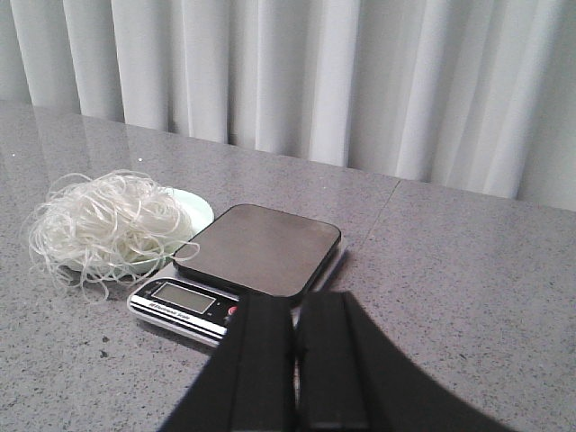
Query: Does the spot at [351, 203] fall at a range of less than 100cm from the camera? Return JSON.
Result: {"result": true}
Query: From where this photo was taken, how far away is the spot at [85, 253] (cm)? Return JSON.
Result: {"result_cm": 41.6}
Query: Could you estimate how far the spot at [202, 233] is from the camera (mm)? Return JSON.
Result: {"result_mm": 471}
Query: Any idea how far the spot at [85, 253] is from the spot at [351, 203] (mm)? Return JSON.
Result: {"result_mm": 353}
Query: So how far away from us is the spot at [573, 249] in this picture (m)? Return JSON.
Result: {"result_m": 0.538}
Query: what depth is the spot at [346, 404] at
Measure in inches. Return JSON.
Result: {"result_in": 2.9}
